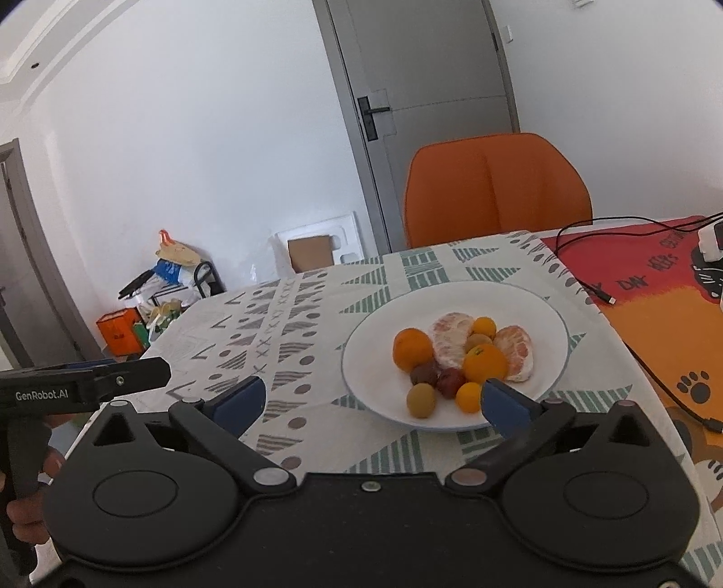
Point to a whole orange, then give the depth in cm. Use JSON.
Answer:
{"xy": [412, 349], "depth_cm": 30.0}

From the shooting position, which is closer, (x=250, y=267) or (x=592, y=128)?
(x=592, y=128)

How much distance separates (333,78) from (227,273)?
127.8 cm

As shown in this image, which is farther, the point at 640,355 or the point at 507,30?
the point at 507,30

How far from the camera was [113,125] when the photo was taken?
1.456m

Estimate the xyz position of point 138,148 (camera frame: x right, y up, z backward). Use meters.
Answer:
(-1.429, 0.929, -1.546)

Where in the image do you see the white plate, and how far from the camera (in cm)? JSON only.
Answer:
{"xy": [457, 290], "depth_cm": 37.0}

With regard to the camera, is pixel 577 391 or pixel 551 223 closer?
pixel 577 391

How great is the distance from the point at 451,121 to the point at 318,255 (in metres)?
0.998

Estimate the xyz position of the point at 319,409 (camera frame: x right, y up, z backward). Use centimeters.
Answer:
(-4.9, -10.3, -30.6)

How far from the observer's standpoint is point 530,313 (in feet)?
1.003

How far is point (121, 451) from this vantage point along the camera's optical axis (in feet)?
0.173

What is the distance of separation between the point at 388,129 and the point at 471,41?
0.666 m

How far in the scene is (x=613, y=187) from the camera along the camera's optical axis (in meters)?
0.838

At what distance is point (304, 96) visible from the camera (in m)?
1.465

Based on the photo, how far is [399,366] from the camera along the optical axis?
0.309 m

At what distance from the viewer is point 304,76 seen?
1411 millimetres

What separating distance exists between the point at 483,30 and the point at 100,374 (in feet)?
6.325

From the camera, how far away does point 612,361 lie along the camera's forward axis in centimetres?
24.6
